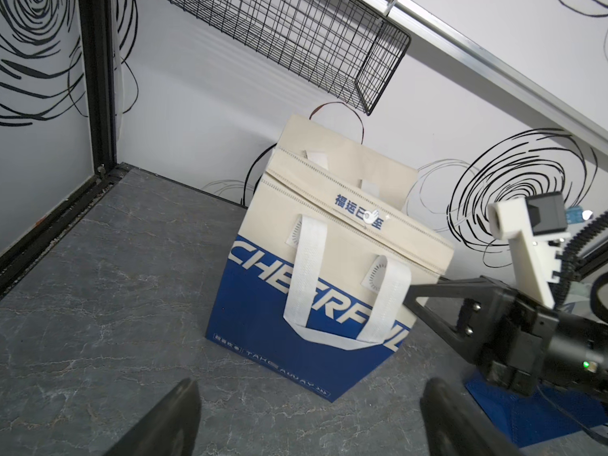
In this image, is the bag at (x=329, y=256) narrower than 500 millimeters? yep
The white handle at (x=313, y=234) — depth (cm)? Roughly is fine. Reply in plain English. The distance from the camera to the white handle at (x=313, y=234) is 25 centimeters.
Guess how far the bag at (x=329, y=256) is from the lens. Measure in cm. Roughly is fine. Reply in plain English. From the lens, the bag at (x=329, y=256) is about 25 centimeters away.
